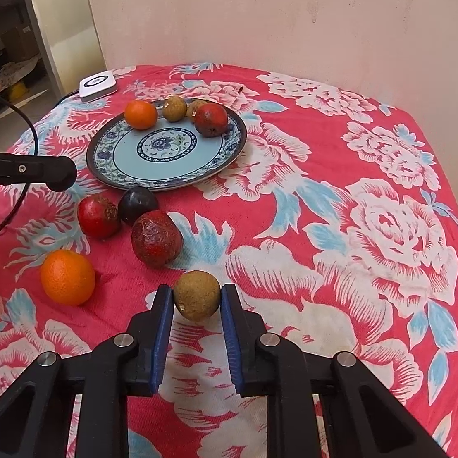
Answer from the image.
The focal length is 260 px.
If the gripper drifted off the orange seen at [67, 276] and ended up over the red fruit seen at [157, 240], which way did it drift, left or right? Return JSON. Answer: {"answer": "right"}
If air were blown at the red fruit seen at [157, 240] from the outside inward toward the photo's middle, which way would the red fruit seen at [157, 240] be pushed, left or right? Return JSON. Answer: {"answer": "right"}
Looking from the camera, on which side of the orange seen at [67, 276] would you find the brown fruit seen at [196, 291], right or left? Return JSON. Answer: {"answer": "right"}
